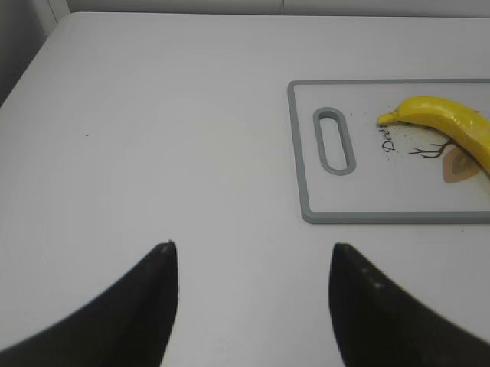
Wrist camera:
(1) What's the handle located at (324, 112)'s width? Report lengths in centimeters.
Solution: 3.9 centimeters.
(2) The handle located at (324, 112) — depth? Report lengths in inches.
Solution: 18.9 inches.
